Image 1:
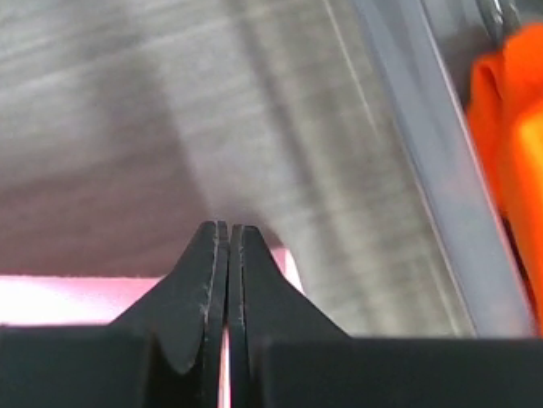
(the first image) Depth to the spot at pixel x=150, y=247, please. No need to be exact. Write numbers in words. Two hundred seventeen millimetres.
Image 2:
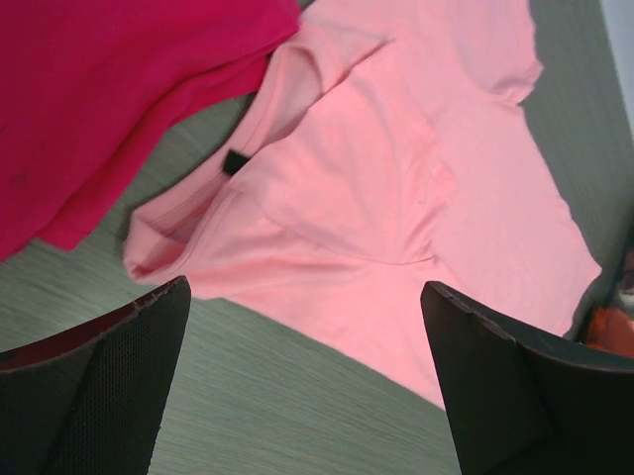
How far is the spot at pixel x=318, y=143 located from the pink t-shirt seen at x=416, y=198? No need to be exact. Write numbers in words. One hundred twenty-three millimetres.
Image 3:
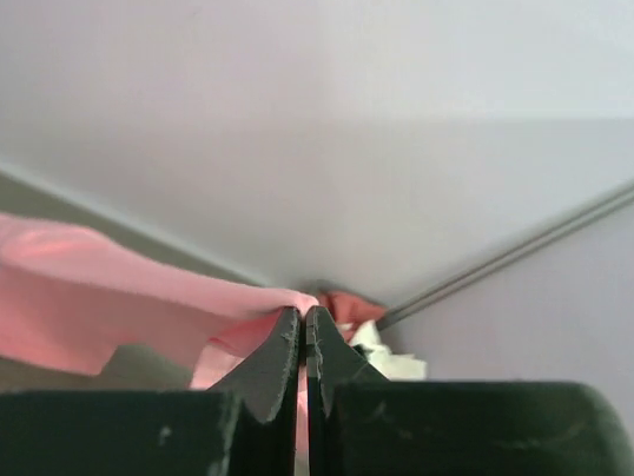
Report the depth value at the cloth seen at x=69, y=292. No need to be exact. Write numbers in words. Two hundred twenty-nine millimetres.
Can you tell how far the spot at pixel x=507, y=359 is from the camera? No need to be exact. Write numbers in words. Nine hundred fifty-five millimetres.
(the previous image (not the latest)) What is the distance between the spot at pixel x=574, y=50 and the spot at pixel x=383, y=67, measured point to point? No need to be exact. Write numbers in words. Three hundred twenty millimetres.
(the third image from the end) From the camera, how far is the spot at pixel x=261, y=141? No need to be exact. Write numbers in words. Two hundred eleven millimetres.
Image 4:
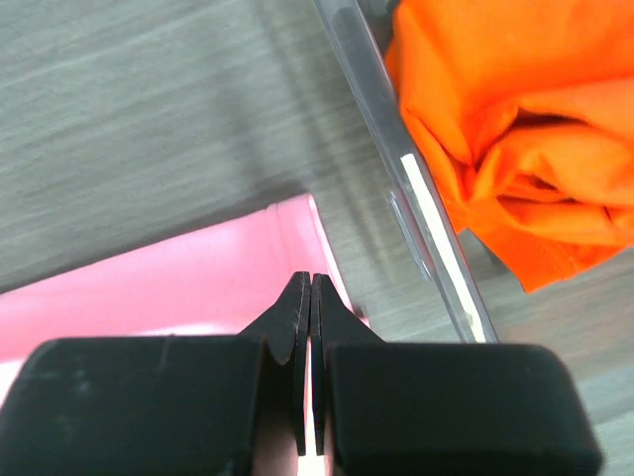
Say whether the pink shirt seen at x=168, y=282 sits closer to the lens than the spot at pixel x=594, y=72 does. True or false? False.
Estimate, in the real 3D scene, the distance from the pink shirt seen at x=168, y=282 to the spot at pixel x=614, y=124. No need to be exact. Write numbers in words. Two hundred twenty-five millimetres.
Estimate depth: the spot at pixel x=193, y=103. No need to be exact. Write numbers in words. Two hundred eighteen millimetres.
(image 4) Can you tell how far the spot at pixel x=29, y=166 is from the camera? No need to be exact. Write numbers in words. Two hundred twenty-five millimetres.
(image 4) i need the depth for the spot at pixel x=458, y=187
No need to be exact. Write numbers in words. One hundred forty-five millimetres.
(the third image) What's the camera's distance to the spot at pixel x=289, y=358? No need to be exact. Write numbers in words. Ninety-five millimetres.
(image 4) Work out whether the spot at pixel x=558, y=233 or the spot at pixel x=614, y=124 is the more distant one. The spot at pixel x=558, y=233.
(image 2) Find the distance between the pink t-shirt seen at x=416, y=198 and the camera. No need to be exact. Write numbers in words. Three hundred fifty-four millimetres.
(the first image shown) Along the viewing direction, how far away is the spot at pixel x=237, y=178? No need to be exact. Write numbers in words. Two hundred fourteen millimetres.
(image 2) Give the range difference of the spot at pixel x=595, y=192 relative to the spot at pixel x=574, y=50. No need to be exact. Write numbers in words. One hundred ten millimetres.
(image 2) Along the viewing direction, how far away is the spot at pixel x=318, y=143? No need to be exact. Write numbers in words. Two hundred seventy-five millimetres.
